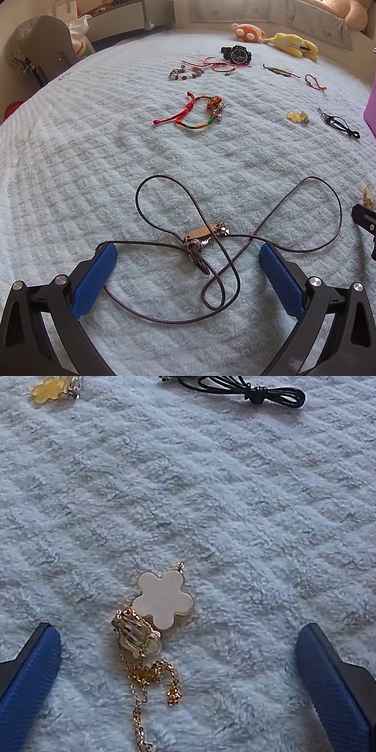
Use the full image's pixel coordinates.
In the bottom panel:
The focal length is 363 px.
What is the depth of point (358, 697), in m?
0.07
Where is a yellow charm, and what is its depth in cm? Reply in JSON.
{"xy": [55, 386], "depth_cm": 18.3}
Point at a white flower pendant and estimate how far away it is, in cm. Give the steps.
Position in the image: (161, 599)
Edge pixels: (153, 573), (169, 629)
Size in pixels = √((169 − 153)² + (629 − 573)²) = 58 px
True size ≈ 2.0 cm
Distance = focal length × true size ÷ size in pixels = 363 × 2.0 ÷ 58 = 12.5 cm
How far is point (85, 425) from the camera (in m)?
0.17
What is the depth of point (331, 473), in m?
0.15
